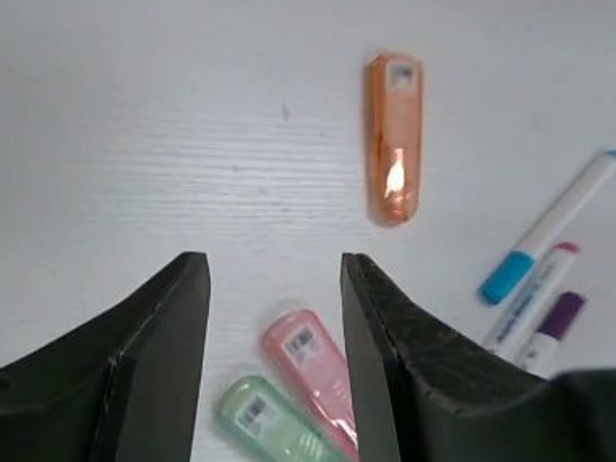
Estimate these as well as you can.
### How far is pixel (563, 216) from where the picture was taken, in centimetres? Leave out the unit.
34.9

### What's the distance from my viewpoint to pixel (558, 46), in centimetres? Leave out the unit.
36.7

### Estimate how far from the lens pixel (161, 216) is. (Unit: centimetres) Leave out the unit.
27.9

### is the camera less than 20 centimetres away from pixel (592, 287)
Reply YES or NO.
NO.

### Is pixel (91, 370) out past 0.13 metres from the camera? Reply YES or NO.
NO.

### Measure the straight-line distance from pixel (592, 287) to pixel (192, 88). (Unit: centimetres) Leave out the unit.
24.2

